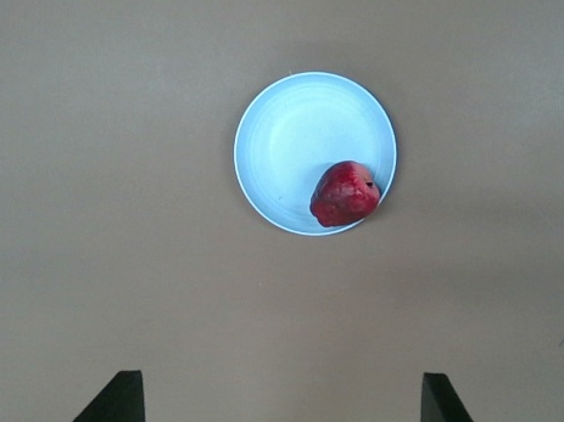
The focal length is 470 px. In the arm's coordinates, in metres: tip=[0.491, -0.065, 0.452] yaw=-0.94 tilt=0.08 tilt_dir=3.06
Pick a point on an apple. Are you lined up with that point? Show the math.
Apple: pixel (345, 193)
Spot straight below the gripper: (322, 223)
Offset right in the image: about 0.028 m
Offset up in the image: about 0.038 m
Image right, in the arm's axes = (cos(yaw), sin(yaw)) = (cos(-0.94), sin(-0.94)) = (0.590, -0.808)
Image up, in the arm's axes = (-sin(yaw), cos(yaw)) = (0.808, 0.590)
Move = offset right * image right + offset up * image up = 0.028 * (0.590, -0.808) + 0.038 * (0.808, 0.590) = (0.047, 0.000) m
Target = tip + move = (0.491, -0.065) + (0.047, 0.000) = (0.538, -0.065) m
Distance to move = sqrt(0.047^2 + 0.000^2) = 0.047 m
Lined up (within 0.02 m)? 0.047 >= 0.02, so no
